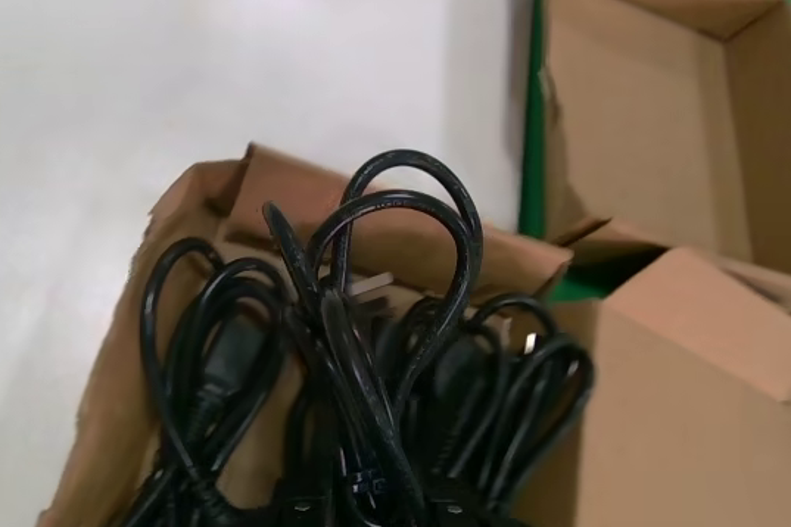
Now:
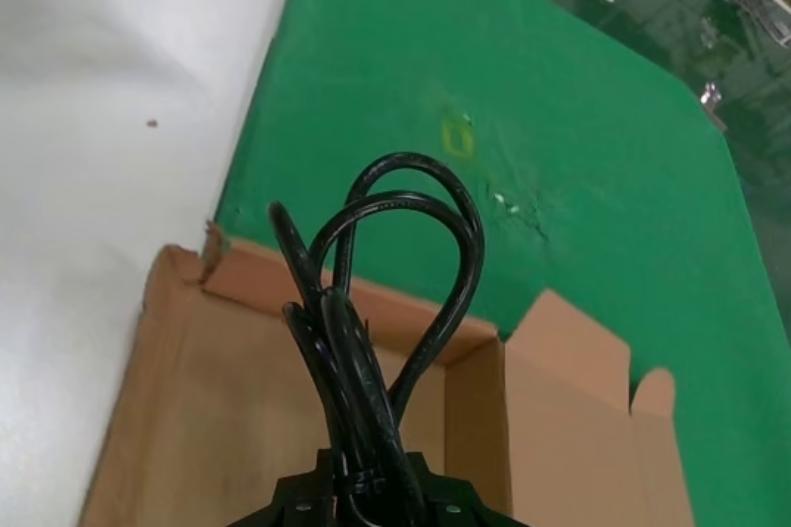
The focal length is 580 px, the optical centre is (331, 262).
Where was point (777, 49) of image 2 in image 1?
out of view
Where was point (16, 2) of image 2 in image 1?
out of view
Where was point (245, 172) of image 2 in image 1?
out of view
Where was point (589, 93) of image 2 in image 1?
out of view
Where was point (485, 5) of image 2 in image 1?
out of view
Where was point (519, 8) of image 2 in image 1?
out of view
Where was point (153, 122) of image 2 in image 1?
out of view
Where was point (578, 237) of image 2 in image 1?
out of view
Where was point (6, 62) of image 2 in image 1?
out of view
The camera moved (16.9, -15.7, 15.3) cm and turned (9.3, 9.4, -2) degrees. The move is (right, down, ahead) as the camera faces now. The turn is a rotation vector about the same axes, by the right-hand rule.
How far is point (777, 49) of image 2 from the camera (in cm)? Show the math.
In image 1: out of view, so can't triangulate
Estimated depth ≈ 363.4 cm
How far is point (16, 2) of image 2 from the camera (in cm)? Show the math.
In image 1: out of view, so can't triangulate
Estimated depth ≈ 37.1 cm
